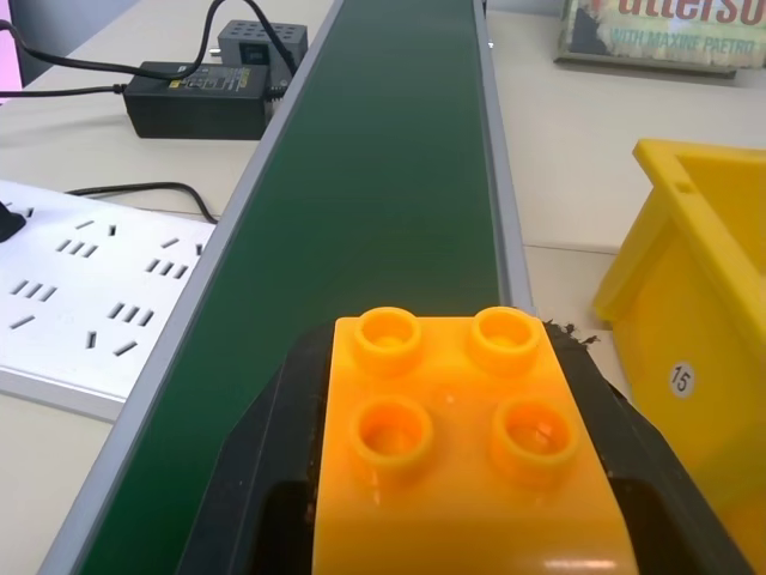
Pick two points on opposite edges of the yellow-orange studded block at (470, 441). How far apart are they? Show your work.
Actual size ~ 3.6 cm
Endpoints: (323, 441), (589, 441)
Size in pixels = 589 - 323 = 266 px
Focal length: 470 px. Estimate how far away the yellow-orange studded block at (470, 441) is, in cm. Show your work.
Depth = focal length * actual size / size in pixels = 470 * 3.6 / 266 = 6.4 cm
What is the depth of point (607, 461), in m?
0.064
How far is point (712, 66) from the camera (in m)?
0.410
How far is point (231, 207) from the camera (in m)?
0.152
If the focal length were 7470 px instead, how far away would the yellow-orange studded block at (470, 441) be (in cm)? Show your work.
Depth = focal length * actual size / size in pixels = 7470 * 3.6 / 266 = 101.1 cm
